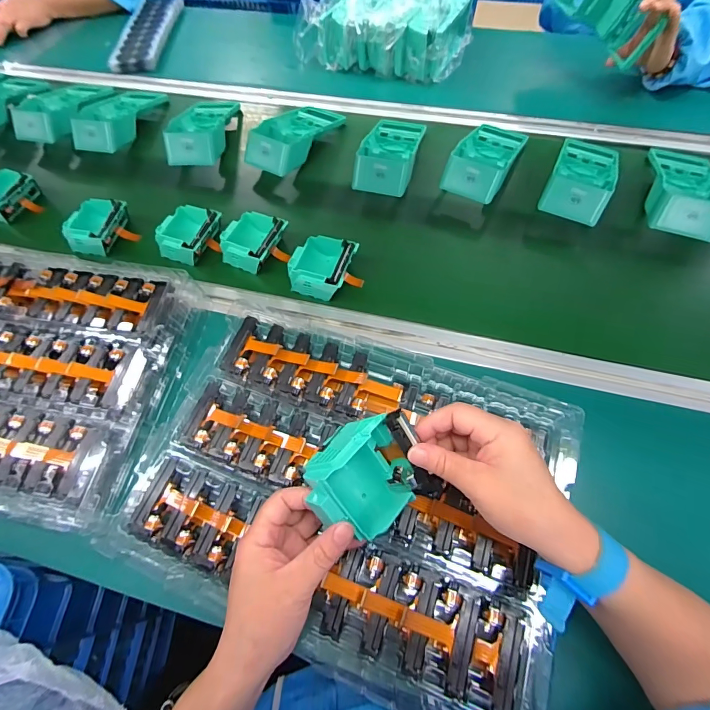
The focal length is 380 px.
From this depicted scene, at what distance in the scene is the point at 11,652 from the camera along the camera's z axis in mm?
277

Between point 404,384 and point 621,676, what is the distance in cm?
28.4

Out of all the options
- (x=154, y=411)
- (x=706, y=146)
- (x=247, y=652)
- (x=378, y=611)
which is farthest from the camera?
(x=706, y=146)

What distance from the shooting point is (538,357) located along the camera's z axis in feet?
1.488

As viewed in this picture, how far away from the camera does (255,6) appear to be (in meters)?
1.420

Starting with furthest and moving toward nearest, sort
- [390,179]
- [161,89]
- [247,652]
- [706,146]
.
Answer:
1. [161,89]
2. [706,146]
3. [390,179]
4. [247,652]

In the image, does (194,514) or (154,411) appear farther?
(154,411)

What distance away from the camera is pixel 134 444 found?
15.06 inches

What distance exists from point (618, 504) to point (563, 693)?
449 mm

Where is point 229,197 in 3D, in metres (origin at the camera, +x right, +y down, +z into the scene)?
(-0.205, -0.257, 0.610)

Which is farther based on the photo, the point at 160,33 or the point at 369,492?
the point at 160,33

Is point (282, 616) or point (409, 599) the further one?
point (409, 599)

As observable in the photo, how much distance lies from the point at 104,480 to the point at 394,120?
66.6 centimetres

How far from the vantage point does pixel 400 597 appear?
0.318 metres

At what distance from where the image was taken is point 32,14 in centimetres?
82.5

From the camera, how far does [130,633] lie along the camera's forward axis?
0.517 m

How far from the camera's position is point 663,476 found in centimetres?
60.6

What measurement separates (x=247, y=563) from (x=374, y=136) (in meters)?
0.611

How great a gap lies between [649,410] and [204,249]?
0.711 metres

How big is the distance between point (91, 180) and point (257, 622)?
2.324 feet

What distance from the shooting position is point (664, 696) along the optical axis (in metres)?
0.282

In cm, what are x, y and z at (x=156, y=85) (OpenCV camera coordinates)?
(-38.1, -51.6, 70.9)

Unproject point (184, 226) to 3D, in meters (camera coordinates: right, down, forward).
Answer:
(-0.237, -0.178, 0.523)
